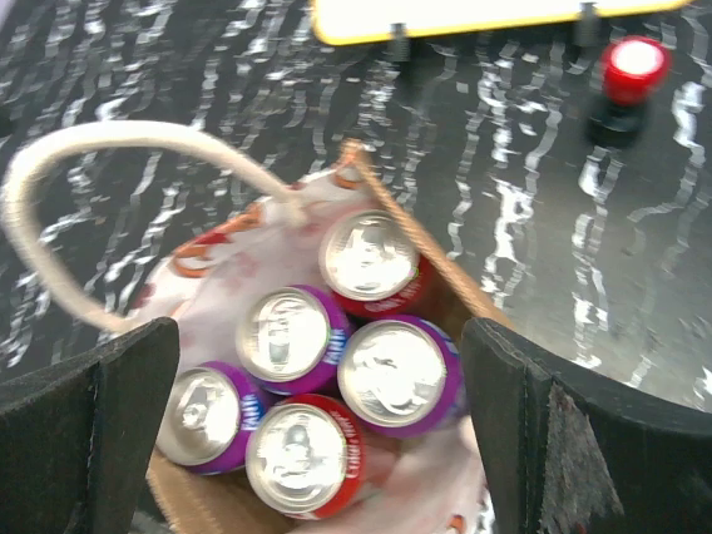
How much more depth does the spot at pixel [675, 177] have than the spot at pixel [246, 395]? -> 73 mm
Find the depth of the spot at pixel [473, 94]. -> 417 mm
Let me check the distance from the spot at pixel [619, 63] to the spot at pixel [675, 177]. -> 98 mm
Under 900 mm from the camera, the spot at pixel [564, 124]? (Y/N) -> Y
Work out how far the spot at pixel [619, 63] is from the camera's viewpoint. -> 308 mm
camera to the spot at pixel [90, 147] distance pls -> 185 mm
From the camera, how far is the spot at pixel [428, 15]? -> 411 mm
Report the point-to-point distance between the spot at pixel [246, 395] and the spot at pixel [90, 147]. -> 155 mm
